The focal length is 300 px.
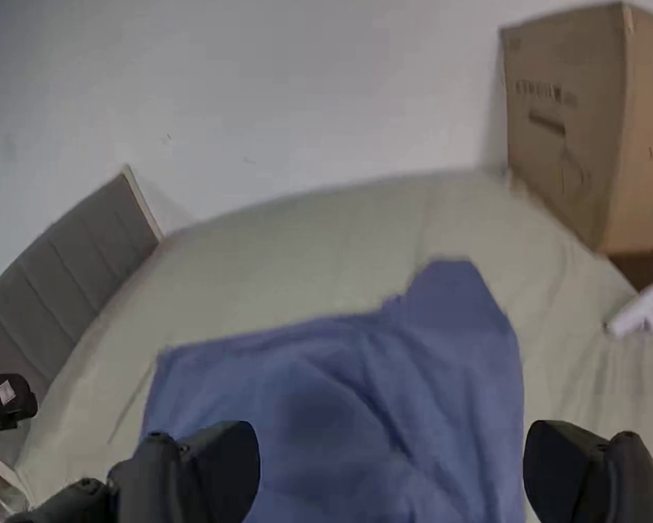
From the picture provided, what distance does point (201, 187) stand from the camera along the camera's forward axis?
116.6 cm

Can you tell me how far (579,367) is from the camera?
0.269 m

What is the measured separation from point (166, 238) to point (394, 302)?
1177 mm

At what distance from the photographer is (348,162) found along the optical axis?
102.2cm

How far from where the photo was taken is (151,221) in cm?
125.4

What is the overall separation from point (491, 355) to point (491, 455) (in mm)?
136

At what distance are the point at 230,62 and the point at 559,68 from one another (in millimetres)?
981

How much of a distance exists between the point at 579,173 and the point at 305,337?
64.3cm

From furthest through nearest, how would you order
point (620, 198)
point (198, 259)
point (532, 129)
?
point (198, 259)
point (532, 129)
point (620, 198)

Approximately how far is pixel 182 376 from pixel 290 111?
86.2 cm

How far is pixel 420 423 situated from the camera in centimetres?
28.8

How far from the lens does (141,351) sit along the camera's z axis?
592 mm

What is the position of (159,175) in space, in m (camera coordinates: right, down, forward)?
(-0.741, -0.382, 1.158)

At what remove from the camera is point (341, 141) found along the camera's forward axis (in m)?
0.984

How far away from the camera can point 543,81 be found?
0.513 meters

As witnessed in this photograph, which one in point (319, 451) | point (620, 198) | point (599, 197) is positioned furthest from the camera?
point (599, 197)

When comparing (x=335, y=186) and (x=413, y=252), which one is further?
(x=335, y=186)

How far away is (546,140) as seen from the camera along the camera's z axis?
0.577 metres

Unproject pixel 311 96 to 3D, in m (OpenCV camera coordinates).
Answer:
(-0.072, -0.554, 0.912)

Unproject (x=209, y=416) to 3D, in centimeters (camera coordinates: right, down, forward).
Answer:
(-19.1, 22.8, 39.6)

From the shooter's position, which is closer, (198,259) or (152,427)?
(152,427)

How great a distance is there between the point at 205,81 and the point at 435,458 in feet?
4.047

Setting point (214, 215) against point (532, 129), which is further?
point (214, 215)
